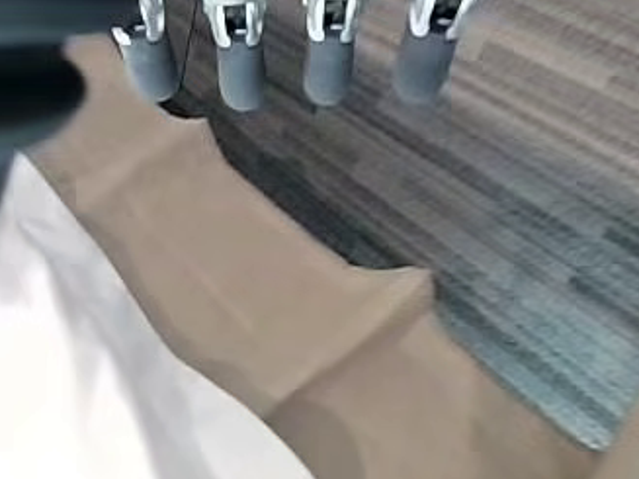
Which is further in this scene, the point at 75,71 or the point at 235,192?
the point at 235,192

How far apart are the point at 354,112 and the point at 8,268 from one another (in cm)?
41.0

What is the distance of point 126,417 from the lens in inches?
13.45

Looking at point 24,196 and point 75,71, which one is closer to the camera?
point 75,71

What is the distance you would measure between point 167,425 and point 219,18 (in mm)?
266

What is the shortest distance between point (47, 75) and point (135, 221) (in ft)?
1.370

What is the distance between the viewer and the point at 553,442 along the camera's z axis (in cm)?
46.3

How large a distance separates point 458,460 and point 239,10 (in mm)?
354

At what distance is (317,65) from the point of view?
0.180 m

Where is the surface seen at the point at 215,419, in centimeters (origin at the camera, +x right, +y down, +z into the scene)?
(-6.3, 10.8, 37.5)

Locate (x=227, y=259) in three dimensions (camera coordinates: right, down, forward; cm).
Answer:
(-7.1, 1.5, 47.5)

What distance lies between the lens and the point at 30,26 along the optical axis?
2.28 inches

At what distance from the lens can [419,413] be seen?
1.436ft

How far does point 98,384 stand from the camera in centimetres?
35.0

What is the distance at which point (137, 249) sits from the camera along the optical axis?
0.449 m

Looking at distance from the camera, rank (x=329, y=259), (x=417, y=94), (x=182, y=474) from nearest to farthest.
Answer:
(x=417, y=94), (x=182, y=474), (x=329, y=259)

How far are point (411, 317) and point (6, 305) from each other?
0.295 metres

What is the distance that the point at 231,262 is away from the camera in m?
0.473

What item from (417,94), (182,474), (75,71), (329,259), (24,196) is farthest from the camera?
(329,259)

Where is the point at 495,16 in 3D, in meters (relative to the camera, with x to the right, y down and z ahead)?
(0.155, -0.199, 0.564)

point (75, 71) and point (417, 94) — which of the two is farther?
point (417, 94)

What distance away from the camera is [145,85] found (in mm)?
171

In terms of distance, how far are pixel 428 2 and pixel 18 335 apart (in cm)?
31.2
